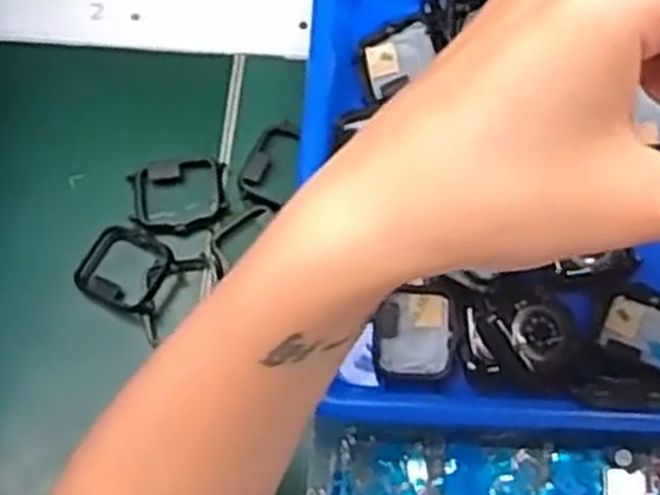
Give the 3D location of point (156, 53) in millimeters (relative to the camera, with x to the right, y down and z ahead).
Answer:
(-90, -101, 499)

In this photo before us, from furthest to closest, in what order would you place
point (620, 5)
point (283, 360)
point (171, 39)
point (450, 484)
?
point (171, 39) > point (450, 484) > point (283, 360) > point (620, 5)

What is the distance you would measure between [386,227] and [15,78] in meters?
0.339

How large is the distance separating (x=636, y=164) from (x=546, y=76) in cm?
3.1

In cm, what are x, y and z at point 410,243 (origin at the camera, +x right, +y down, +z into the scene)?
(2.0, -0.1, 21.8)

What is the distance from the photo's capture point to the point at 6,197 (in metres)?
0.493

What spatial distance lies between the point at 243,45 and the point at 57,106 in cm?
10.3

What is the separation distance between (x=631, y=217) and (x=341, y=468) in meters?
0.233

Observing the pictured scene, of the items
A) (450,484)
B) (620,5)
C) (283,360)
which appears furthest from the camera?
(450,484)

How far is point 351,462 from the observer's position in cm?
40.9

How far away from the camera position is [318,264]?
0.233 metres

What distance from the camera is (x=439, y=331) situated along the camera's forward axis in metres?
0.404

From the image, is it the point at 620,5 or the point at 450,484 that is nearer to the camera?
the point at 620,5

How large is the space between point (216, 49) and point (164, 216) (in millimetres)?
99

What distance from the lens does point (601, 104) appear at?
8.06 inches

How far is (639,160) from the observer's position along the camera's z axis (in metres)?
0.209

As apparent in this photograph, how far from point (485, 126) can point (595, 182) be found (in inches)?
1.14

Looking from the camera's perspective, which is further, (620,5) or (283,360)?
(283,360)

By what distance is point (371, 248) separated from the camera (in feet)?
0.727

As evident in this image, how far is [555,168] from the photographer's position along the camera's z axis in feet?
0.685

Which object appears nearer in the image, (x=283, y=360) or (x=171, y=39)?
(x=283, y=360)

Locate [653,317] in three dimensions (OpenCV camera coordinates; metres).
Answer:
(0.146, 0.031, 0.393)

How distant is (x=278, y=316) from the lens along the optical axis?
244 mm
